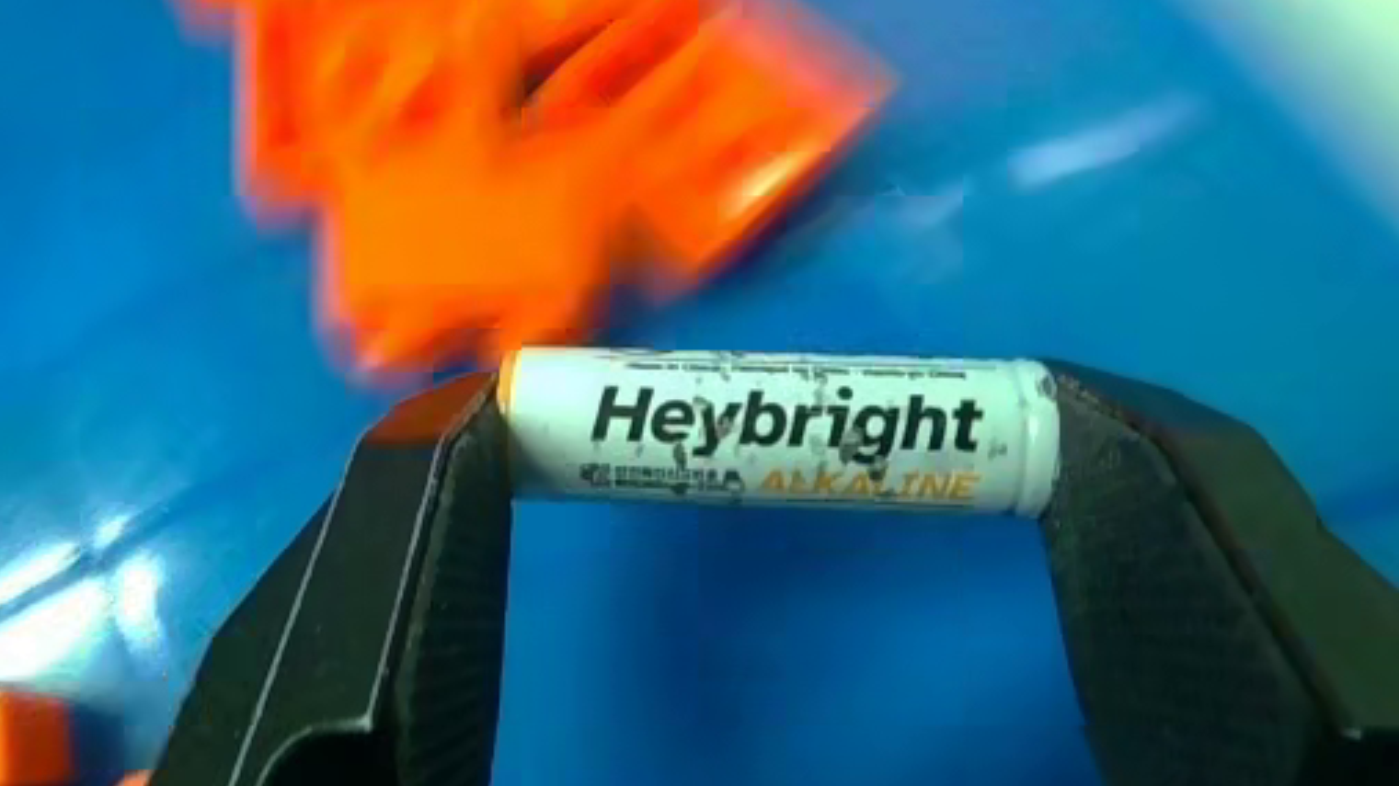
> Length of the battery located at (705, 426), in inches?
That's around 1.9 inches.
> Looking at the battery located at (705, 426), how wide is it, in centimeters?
My estimate is 1.3 centimeters.
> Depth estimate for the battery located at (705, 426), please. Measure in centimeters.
It's roughly 9.4 centimeters from the lens.
